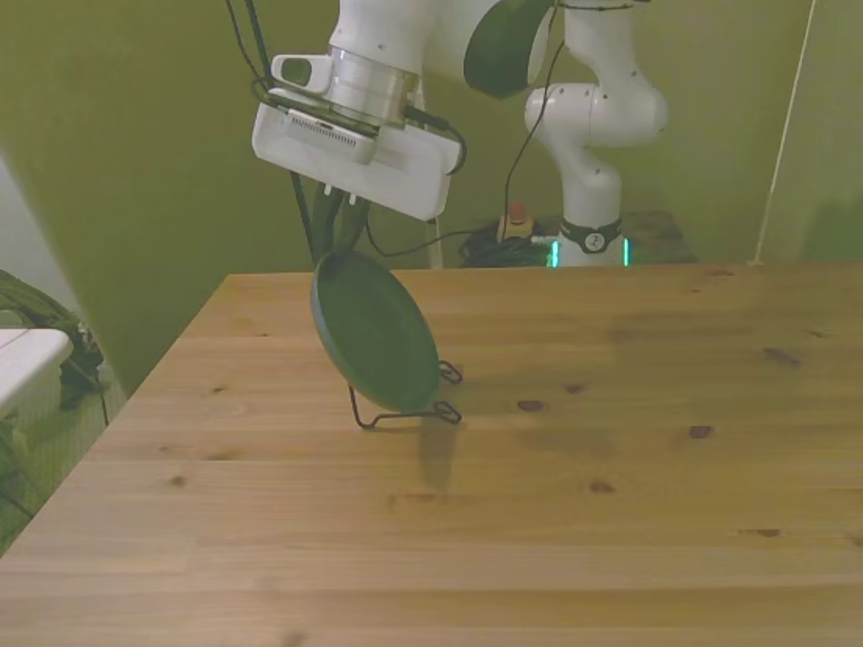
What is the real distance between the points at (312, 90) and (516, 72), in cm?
19.1
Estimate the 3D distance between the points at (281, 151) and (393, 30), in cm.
16.5
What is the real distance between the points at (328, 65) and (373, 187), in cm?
11.3
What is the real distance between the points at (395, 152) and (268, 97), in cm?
13.1
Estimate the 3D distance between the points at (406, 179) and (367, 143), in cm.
5.1
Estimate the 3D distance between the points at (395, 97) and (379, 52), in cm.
4.0
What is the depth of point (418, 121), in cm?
57.1
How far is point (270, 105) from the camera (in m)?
0.580
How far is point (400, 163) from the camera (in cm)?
57.6
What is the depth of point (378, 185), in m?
0.584
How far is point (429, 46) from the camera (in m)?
0.595
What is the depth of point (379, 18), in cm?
51.6
